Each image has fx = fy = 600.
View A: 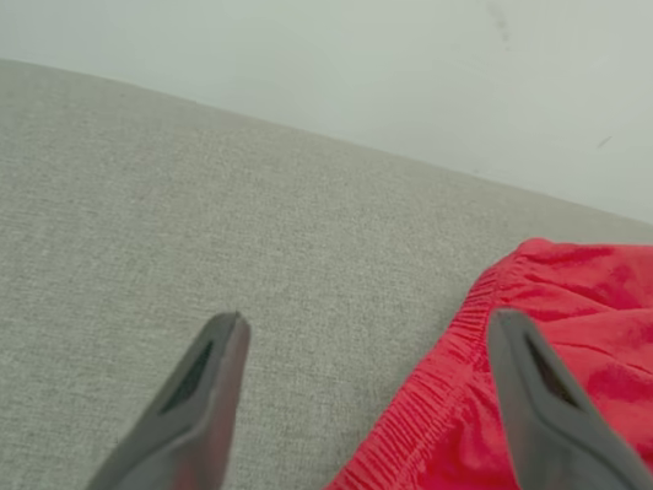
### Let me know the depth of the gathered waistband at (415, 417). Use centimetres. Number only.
17.4

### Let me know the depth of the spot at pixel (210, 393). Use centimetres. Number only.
8.5

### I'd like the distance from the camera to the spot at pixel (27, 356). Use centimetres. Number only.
20.5

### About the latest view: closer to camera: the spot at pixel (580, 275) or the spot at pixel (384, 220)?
spot at pixel (580, 275)

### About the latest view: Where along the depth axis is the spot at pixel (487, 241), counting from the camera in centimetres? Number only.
34.3

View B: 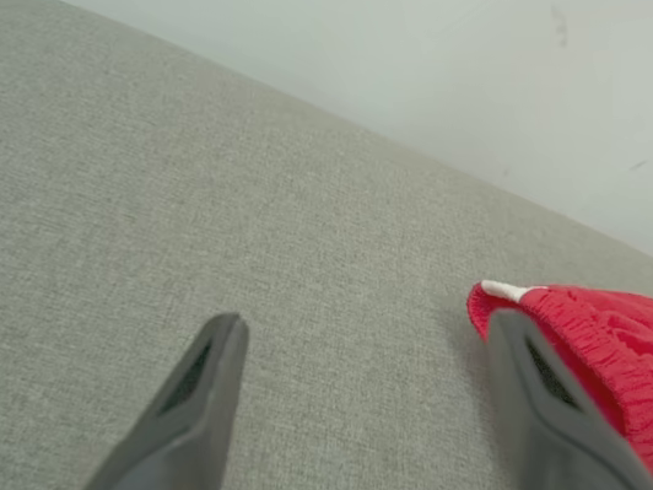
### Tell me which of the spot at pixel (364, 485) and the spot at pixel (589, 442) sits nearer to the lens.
spot at pixel (589, 442)

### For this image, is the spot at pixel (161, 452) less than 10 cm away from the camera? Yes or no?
yes

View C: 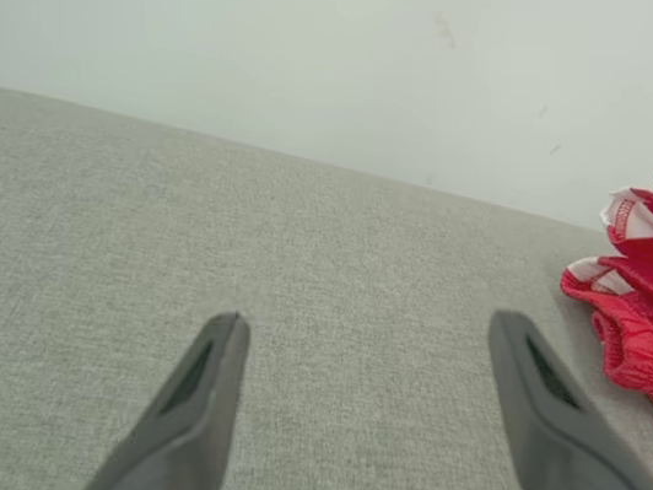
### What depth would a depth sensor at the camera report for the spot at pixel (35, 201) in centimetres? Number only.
28.8

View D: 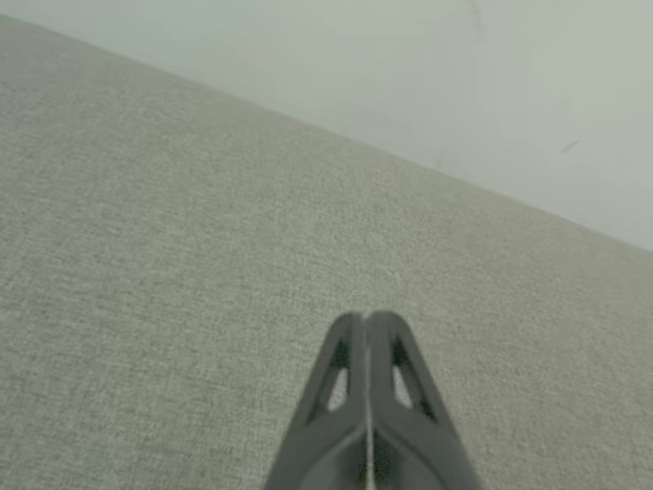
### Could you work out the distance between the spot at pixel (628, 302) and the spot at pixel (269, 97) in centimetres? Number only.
39.9

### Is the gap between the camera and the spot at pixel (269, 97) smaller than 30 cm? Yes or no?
no

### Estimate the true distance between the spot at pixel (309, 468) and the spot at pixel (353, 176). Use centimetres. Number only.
29.7

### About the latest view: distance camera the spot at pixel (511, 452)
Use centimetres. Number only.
21.3

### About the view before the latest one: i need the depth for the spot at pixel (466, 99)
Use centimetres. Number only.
61.7

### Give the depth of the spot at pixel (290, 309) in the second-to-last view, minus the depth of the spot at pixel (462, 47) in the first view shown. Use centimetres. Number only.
-34.4

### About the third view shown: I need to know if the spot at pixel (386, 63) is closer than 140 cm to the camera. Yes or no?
yes

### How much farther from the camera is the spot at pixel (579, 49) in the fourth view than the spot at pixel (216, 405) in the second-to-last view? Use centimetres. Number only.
49.3

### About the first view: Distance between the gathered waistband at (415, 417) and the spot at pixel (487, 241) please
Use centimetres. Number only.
19.0

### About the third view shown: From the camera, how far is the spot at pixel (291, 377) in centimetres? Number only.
22.5

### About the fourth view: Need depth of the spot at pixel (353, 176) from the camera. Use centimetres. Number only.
35.9

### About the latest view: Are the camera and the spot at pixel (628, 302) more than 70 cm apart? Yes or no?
no

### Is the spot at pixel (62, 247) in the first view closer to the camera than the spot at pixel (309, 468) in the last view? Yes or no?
no

